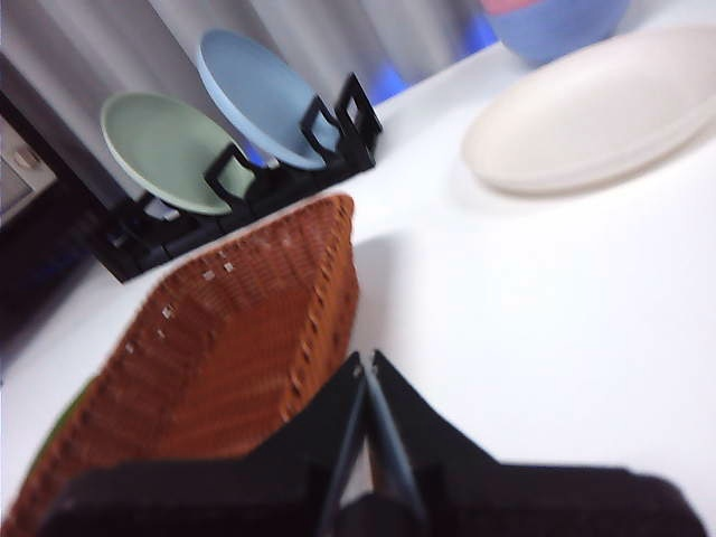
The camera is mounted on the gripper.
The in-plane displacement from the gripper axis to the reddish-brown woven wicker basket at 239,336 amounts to 10.3 cm left and 13.0 cm down.
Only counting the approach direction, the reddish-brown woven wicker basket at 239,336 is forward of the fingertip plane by 25.0 cm.
